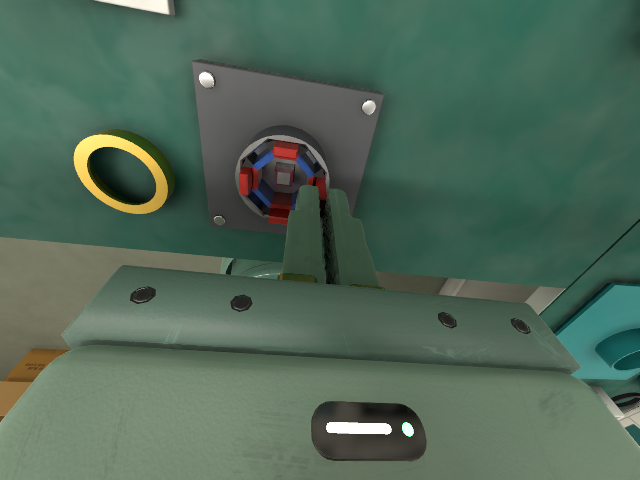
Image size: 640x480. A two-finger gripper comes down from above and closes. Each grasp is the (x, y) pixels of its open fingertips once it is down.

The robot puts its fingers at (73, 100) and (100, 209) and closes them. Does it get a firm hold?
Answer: No

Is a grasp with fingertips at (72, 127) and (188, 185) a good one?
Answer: Yes

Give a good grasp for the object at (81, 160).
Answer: [[74, 119], [175, 213]]

